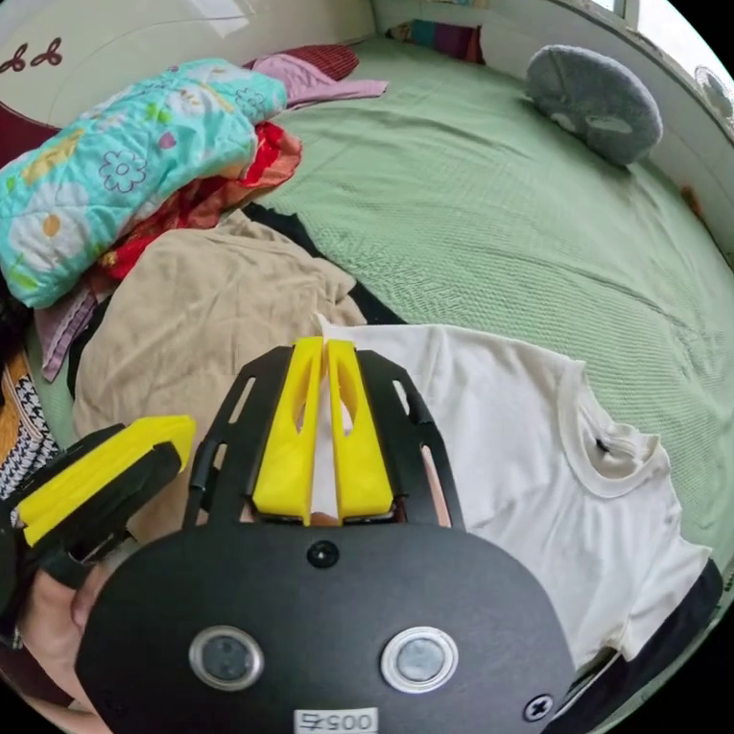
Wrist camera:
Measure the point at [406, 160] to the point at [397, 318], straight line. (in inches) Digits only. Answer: 11.8
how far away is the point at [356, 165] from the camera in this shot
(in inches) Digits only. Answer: 14.1
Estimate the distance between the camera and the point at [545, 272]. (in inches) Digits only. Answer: 11.4
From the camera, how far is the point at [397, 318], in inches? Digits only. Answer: 10.6
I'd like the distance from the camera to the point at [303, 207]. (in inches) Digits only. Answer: 13.1
